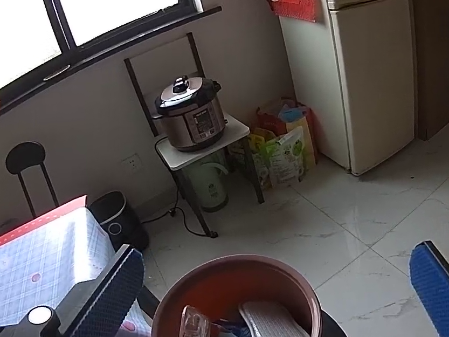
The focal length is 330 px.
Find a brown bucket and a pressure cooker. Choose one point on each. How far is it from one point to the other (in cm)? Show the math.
Brown bucket: at (221, 284), depth ≈ 53.2 cm
Pressure cooker: at (188, 104), depth ≈ 127.3 cm
Gap across the image ≈ 48.1 cm
Depth gap = 127.3 - 53.2 = 74.1 cm
Straight-line distance = sqrt(gap across the image^2 + depth gap^2) = sqrt(48.1^2 + 74.1^2) = 88.3 cm
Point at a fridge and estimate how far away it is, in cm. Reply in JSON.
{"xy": [350, 60], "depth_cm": 133.6}
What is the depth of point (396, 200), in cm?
148.6
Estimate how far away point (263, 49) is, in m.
1.777
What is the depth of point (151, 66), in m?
1.499
